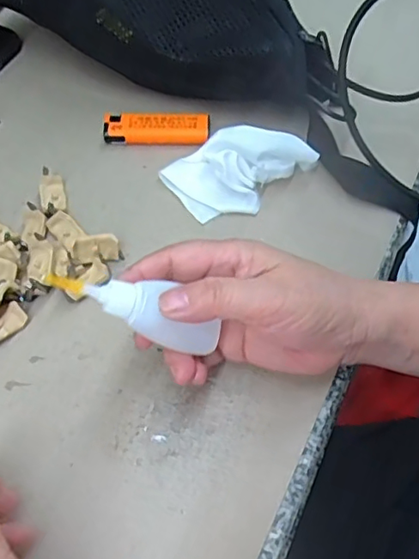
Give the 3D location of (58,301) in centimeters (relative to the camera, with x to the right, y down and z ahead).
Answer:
(-9.8, 1.6, 36.0)

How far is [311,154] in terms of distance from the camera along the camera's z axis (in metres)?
0.402

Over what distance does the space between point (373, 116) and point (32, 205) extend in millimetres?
264

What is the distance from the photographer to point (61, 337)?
0.349 meters

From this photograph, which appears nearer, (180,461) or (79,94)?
(180,461)

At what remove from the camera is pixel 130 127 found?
43.1cm

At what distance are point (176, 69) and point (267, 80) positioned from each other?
69 millimetres

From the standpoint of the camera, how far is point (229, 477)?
0.299 m

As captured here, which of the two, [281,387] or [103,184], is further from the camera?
[103,184]

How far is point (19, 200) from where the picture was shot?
40.7 centimetres

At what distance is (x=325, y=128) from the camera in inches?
16.28

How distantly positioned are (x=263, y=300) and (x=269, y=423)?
0.306 feet

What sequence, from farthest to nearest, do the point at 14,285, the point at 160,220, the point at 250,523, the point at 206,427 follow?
the point at 160,220 > the point at 14,285 > the point at 206,427 > the point at 250,523

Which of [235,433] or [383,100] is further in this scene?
[383,100]

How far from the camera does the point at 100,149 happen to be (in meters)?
0.436

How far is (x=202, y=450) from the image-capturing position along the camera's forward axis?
30.8 centimetres

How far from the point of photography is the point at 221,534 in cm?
28.3

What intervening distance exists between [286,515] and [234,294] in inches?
5.09

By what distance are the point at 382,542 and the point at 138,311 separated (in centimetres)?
22.0

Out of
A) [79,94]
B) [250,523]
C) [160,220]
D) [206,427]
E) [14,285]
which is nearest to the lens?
[250,523]

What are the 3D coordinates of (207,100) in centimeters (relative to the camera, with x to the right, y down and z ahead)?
(-0.1, -13.7, 44.2)

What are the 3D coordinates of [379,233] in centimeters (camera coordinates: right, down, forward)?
(12.0, -3.1, 38.7)

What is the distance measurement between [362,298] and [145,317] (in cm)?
11.4
